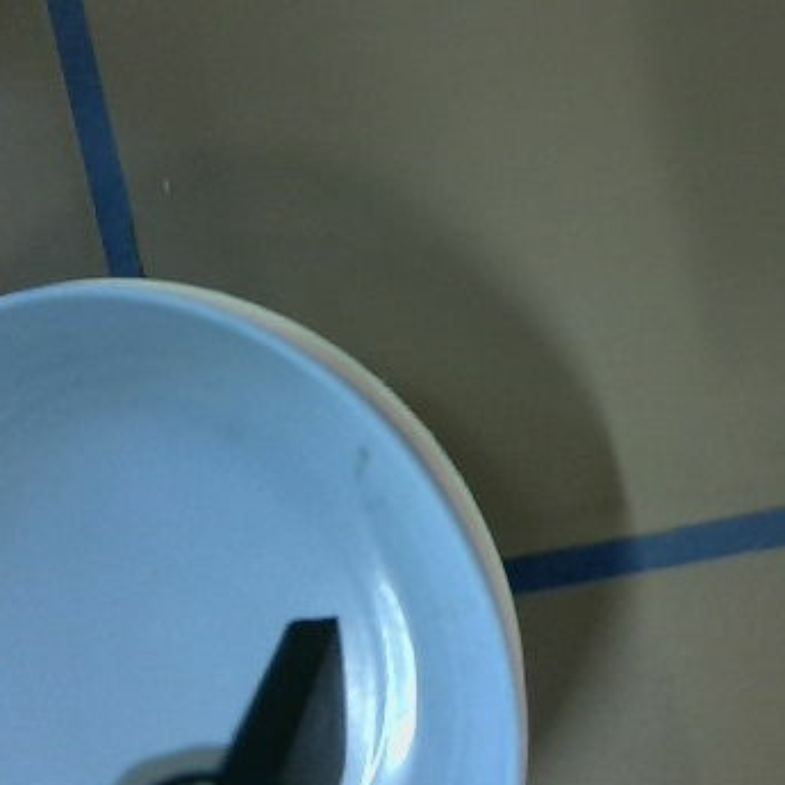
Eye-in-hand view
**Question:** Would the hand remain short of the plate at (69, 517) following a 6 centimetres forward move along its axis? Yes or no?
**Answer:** yes

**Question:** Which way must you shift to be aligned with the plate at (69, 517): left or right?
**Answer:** left

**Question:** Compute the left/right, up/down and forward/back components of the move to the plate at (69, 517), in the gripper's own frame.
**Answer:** left: 13.7 centimetres / down: 2.3 centimetres / forward: 12.6 centimetres

